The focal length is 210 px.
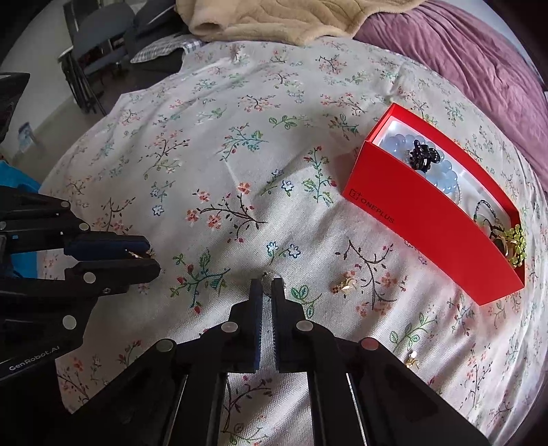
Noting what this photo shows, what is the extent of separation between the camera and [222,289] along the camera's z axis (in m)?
0.126

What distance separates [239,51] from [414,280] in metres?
0.530

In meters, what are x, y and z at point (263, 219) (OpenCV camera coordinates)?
(-0.003, -0.009, 0.146)

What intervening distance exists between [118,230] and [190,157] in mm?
93

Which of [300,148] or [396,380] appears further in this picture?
[300,148]

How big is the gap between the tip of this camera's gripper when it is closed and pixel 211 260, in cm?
4.2

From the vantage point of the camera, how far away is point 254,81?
10.10 inches

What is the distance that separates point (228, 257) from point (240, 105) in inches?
7.46

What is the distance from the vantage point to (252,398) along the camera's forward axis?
9.5 centimetres

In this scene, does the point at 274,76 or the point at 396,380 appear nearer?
the point at 396,380

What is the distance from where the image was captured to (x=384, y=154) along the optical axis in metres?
0.110

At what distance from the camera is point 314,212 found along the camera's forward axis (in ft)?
0.502

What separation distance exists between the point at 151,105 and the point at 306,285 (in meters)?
0.361

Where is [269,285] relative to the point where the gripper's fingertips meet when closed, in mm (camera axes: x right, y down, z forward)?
(0, -3, 0)

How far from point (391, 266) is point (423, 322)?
0.051 m

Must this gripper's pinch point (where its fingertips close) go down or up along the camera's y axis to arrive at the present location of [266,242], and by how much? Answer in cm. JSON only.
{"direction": "up", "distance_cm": 2.9}

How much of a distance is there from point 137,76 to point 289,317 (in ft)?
4.397

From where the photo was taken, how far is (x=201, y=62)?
0.412m

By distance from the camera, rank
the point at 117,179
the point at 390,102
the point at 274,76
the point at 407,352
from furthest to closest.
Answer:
the point at 274,76, the point at 390,102, the point at 117,179, the point at 407,352

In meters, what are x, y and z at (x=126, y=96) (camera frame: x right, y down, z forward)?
(-0.356, -0.338, 0.359)

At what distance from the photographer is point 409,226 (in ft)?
0.432

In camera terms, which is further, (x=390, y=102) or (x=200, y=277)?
(x=390, y=102)

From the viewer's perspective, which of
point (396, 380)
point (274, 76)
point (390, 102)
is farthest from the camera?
point (274, 76)

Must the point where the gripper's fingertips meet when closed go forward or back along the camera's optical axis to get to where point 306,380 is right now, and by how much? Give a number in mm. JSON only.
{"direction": "back", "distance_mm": 28}

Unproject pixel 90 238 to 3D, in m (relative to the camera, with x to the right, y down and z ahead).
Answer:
(-0.103, 0.004, 0.091)

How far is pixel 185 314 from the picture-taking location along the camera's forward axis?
0.385ft

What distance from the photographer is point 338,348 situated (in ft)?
0.221
